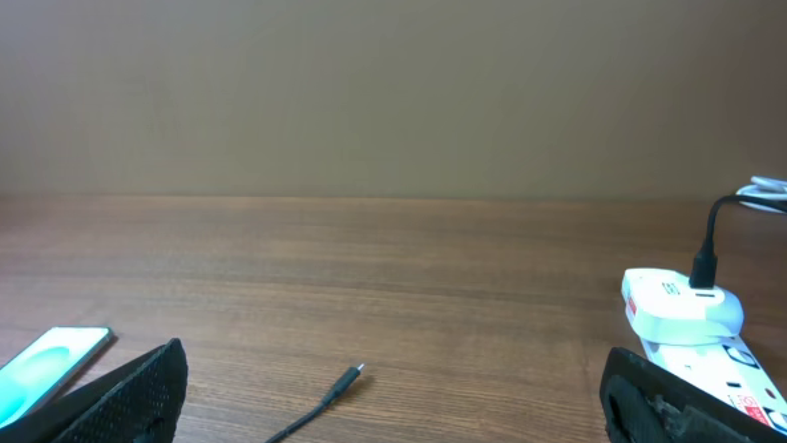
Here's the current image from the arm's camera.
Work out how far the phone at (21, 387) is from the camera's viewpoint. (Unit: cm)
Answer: 34.2
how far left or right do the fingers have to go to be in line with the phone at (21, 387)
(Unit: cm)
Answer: left by 30.0
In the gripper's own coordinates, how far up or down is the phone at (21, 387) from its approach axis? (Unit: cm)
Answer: down by 20.1
